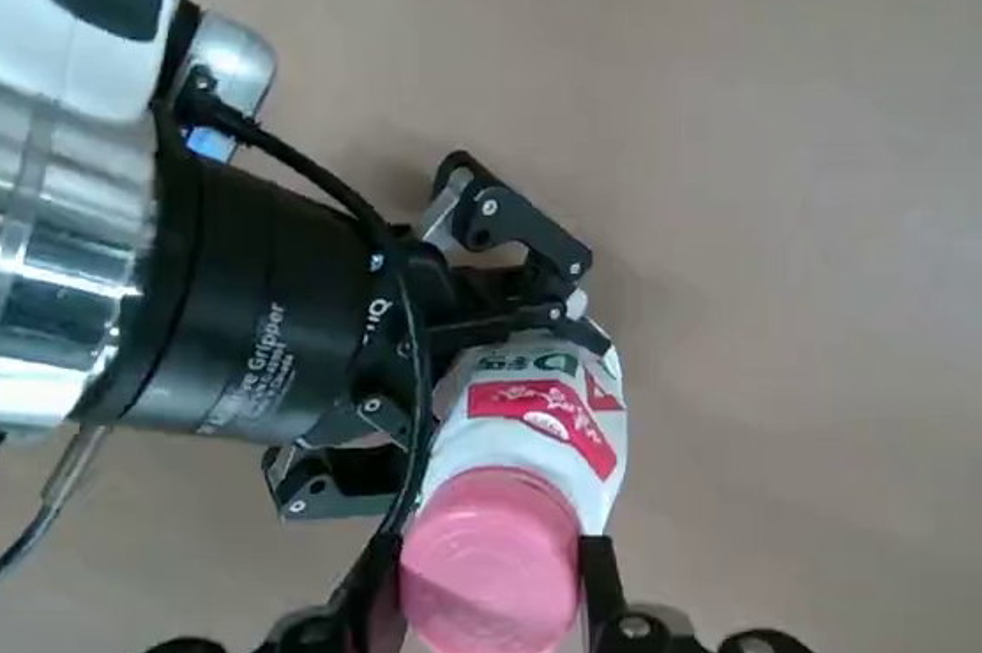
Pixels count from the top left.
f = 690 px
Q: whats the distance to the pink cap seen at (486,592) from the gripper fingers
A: Roughly 16 millimetres.
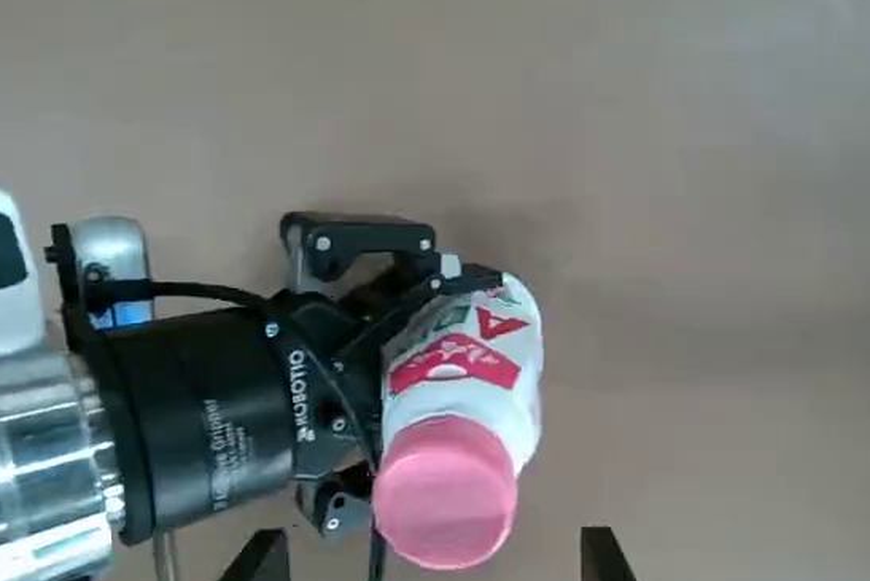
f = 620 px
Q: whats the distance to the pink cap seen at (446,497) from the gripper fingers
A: Roughly 15 millimetres.
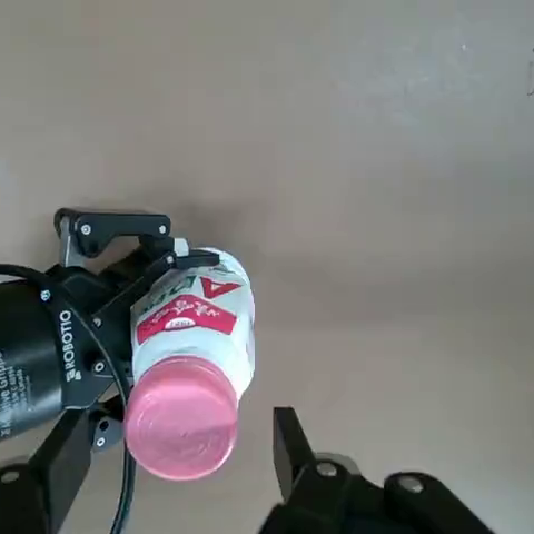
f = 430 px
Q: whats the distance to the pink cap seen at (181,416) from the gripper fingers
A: Roughly 8 millimetres.
